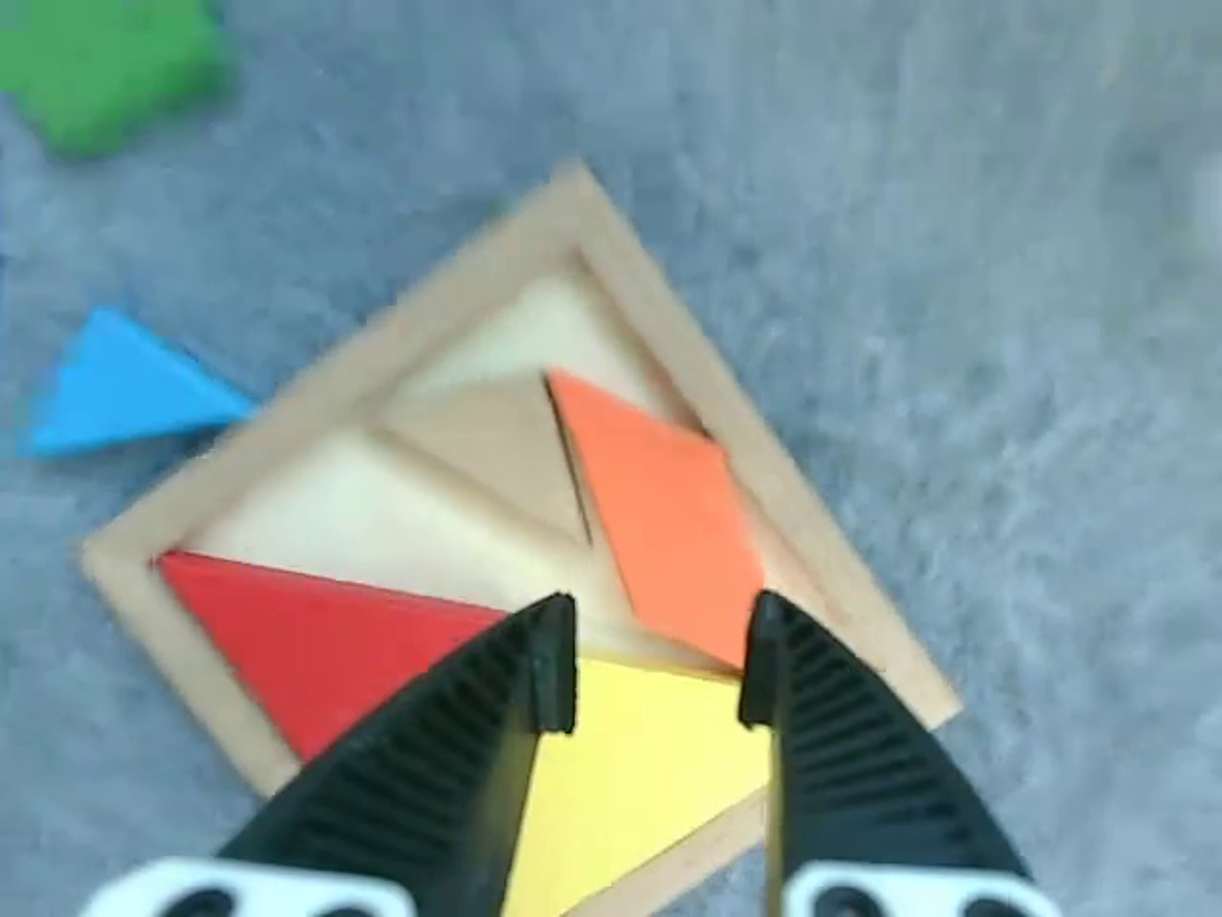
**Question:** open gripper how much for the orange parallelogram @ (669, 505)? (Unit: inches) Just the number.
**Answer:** 1.0

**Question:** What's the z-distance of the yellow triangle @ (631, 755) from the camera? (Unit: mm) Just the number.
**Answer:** 162

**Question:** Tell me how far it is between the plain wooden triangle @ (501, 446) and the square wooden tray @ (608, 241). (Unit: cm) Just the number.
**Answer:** 4.3

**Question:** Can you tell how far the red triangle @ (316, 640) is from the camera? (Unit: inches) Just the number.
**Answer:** 6.4

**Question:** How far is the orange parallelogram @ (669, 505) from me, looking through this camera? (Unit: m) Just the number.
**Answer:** 0.158

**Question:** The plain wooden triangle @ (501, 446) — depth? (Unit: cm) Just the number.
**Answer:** 16.3

